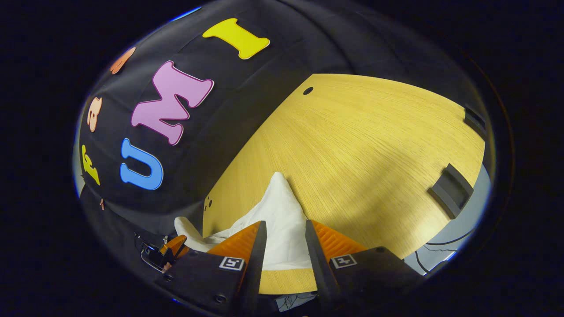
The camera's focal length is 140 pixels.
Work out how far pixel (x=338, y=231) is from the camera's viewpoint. Depth: 20.0 cm.
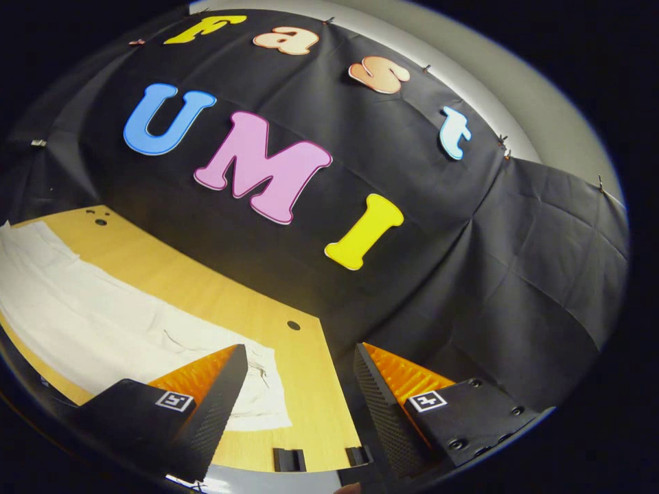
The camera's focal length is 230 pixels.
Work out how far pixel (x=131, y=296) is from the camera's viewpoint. Depth: 38.0 cm.
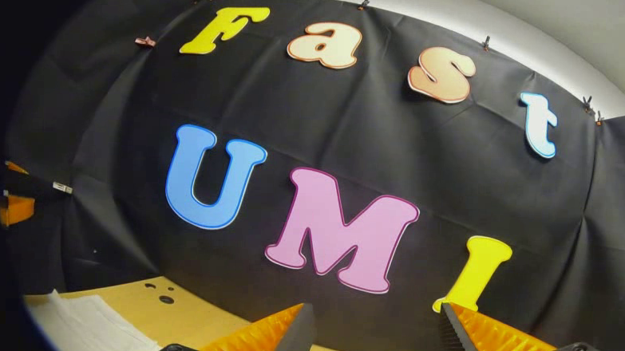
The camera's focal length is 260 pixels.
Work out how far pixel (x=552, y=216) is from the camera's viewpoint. Depth: 56.2 cm.
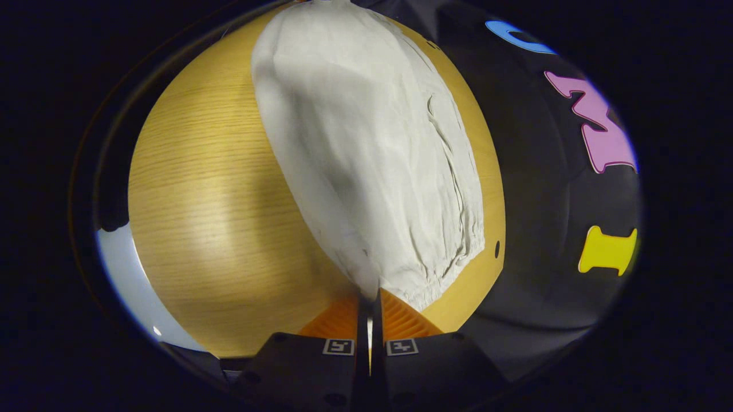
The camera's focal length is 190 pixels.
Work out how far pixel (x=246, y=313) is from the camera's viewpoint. Depth: 9.0 cm.
